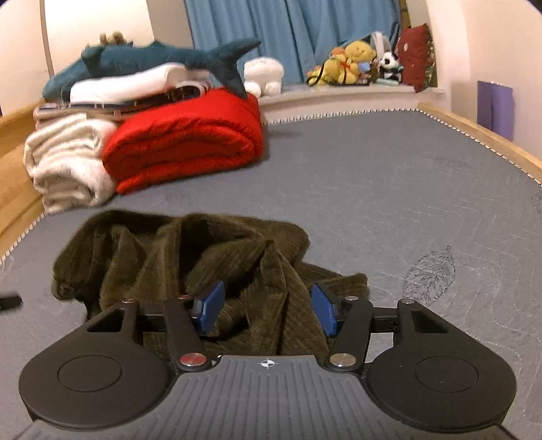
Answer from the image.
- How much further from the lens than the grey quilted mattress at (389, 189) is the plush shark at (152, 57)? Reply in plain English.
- Along the optical axis, the plush shark at (152, 57) is offset behind the grey quilted mattress at (389, 189) by 10.0 in.
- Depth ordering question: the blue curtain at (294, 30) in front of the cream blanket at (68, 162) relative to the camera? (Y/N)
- N
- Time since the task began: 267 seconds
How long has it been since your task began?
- It has been 267 seconds since the task began.
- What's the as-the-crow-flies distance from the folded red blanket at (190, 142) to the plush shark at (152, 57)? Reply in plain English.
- The straight-line distance between the folded red blanket at (190, 142) and the plush shark at (152, 57) is 19.3 in.
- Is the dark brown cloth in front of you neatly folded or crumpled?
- Crumpled
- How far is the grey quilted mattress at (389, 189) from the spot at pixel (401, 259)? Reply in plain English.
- Taking depth into account, the grey quilted mattress at (389, 189) and the spot at pixel (401, 259) are 9.4 in apart.
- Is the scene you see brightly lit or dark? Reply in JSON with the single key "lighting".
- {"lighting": "brightly lit"}
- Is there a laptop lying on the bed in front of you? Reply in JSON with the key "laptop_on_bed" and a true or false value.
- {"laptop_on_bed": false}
